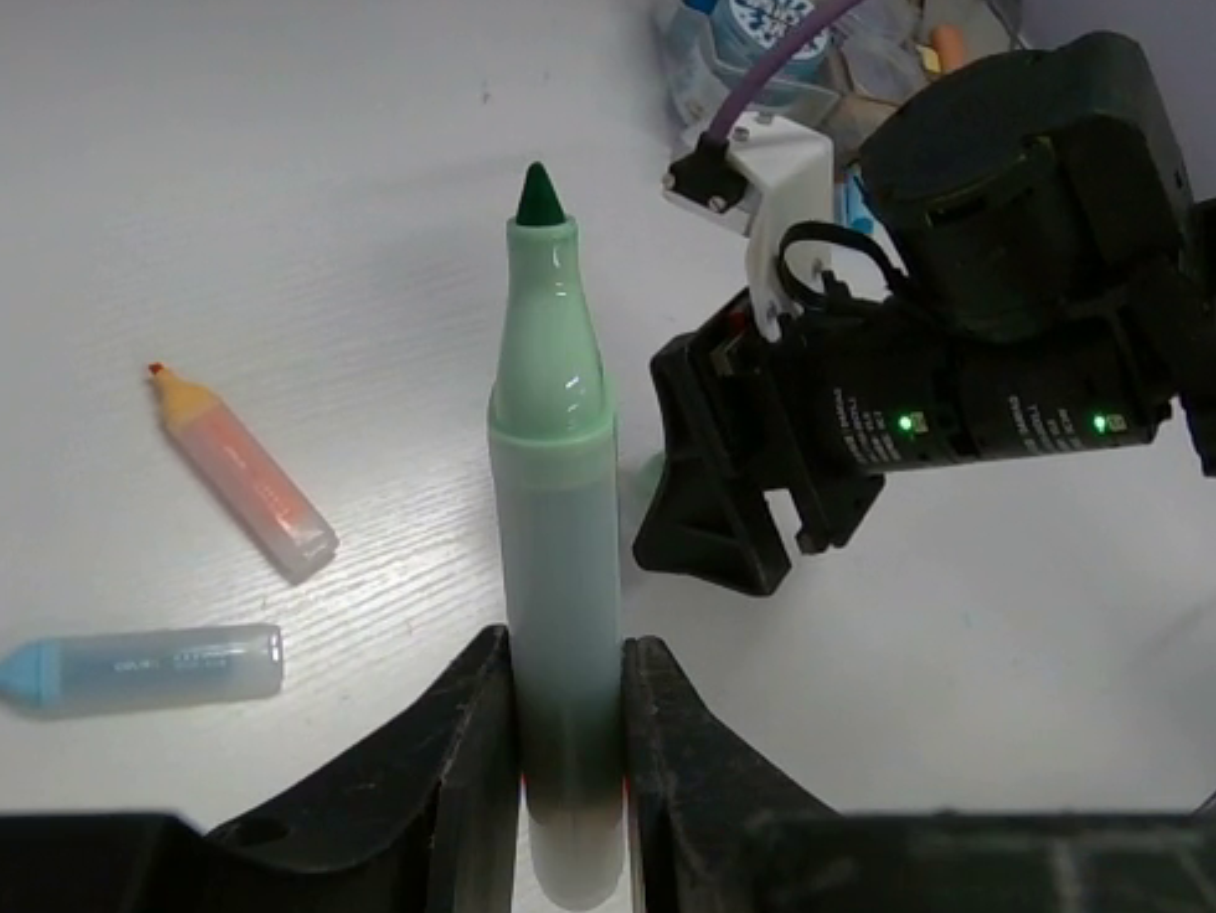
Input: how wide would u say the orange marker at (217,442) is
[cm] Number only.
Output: 2.3
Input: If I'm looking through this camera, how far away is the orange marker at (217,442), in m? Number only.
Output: 0.371
